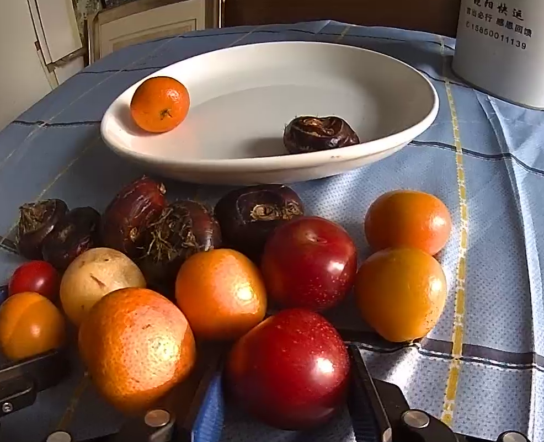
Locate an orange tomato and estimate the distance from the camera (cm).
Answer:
(30, 325), 11.5 cm

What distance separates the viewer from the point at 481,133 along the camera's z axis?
24.1 cm

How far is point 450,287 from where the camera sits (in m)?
0.14

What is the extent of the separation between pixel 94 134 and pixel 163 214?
218mm

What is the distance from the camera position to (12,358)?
10.8cm

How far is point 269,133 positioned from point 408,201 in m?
0.13

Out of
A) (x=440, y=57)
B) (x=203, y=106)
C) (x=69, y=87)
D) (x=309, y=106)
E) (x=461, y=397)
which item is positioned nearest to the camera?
(x=461, y=397)

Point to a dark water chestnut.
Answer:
(320, 133)

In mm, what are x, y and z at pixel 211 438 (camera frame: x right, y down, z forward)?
(-17, 58, 77)

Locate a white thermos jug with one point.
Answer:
(512, 4)

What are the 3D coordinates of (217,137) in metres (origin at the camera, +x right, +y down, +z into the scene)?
(-0.040, -0.062, 0.241)

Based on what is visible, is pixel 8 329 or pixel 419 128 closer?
pixel 8 329

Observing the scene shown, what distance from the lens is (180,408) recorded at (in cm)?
7.9

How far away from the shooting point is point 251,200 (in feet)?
0.54

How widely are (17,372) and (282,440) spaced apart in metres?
0.11

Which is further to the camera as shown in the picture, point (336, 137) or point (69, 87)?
point (69, 87)

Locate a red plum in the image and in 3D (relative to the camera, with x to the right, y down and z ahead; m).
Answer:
(289, 368), at (0.005, 0.042, 0.090)

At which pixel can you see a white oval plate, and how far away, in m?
(413, 92), 0.240 m

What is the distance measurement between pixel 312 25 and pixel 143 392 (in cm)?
59.6

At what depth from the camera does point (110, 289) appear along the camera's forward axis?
12.7 cm

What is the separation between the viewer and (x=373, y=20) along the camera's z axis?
0.95 m

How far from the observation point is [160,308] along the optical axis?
104 mm

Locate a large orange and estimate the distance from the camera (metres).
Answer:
(137,350), 0.092 metres
